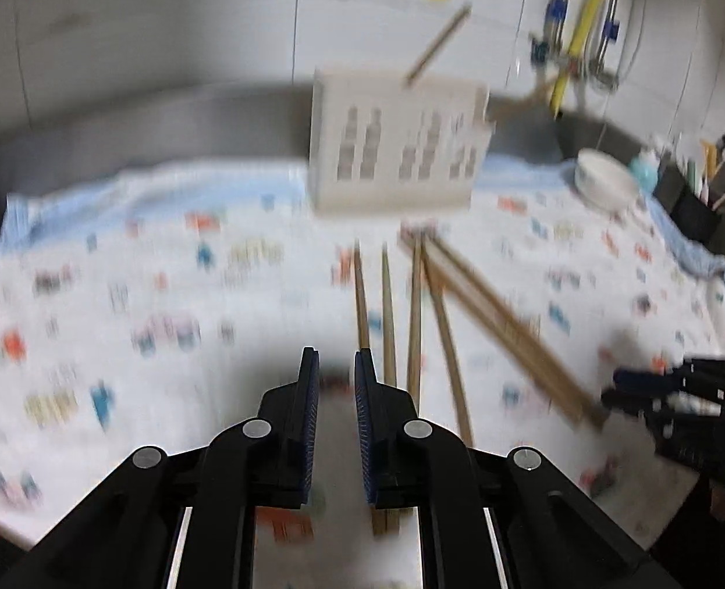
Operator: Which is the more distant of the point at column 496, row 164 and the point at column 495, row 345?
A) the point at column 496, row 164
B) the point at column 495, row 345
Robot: A
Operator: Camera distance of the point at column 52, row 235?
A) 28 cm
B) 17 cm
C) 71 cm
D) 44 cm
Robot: A
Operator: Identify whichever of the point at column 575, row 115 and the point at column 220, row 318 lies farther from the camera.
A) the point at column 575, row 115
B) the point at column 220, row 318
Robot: A
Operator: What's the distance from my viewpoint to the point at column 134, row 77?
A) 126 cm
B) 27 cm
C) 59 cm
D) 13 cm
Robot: B
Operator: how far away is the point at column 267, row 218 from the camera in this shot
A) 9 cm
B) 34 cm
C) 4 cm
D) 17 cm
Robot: B
